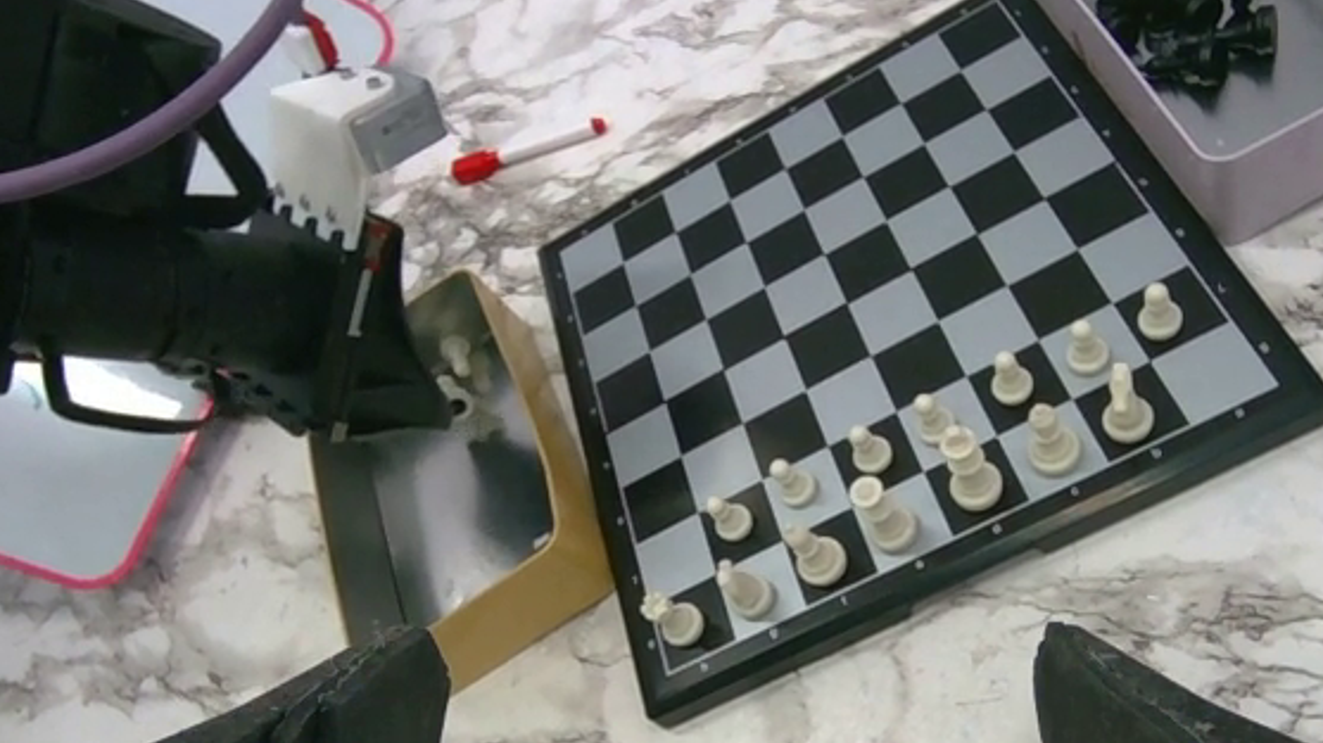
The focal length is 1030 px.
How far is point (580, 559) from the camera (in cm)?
44.0
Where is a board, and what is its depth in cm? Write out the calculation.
Position in the image: (944, 210)
Edges: (593, 469), (1178, 194)
Apparent size = √((1178 - 593)² + (469 - 194)²) = 646 px
Physical size ≈ 27.6 cm
Depth = focal length × physical size / apparent size = 1030 × 27.6 / 646 = 44.0 cm
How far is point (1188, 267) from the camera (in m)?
0.398
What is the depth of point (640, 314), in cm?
50.7
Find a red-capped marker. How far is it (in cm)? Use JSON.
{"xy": [473, 167], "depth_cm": 62.7}
